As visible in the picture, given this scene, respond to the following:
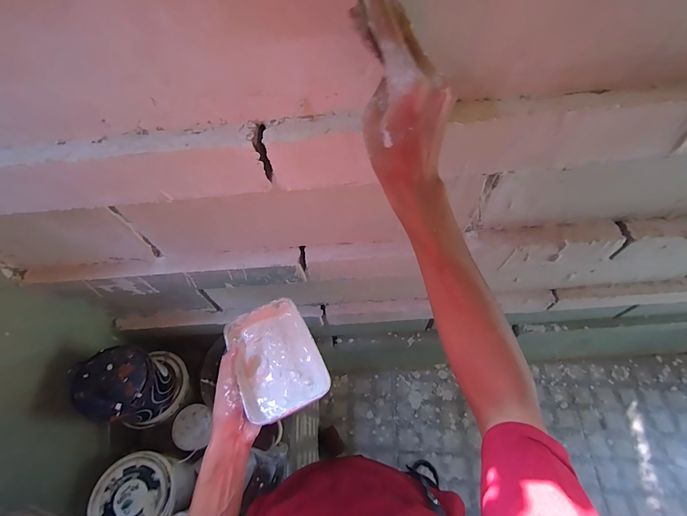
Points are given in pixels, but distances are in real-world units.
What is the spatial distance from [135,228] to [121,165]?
218mm

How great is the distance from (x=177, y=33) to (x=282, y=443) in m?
0.970

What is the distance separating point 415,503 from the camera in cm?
41.9

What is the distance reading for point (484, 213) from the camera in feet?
1.879

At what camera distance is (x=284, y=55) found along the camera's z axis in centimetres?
32.9

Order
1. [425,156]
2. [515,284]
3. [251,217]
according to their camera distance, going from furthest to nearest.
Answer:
[515,284] > [251,217] > [425,156]

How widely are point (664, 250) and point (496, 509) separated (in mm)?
660

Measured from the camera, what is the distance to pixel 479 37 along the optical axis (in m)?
0.322

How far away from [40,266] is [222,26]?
0.645 metres

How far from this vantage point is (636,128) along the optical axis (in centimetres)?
37.5

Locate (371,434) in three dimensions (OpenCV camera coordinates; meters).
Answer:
(0.121, 0.767, 1.375)

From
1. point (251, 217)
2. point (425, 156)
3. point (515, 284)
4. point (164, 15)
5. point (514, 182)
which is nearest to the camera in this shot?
point (425, 156)

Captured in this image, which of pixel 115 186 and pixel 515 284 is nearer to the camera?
pixel 115 186

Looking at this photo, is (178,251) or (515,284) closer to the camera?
(178,251)

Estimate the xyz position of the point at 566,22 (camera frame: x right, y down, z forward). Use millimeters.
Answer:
(226, -239, 320)

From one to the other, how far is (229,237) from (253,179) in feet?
0.742

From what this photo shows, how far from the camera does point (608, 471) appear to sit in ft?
4.141

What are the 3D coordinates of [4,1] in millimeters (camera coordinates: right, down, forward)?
(-316, -239, 294)

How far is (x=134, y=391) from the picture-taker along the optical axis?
663 millimetres

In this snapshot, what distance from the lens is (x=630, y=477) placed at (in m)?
1.253

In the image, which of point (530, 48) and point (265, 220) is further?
point (265, 220)

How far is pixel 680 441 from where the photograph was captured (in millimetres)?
1287

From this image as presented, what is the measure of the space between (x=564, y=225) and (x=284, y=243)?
21.17 inches
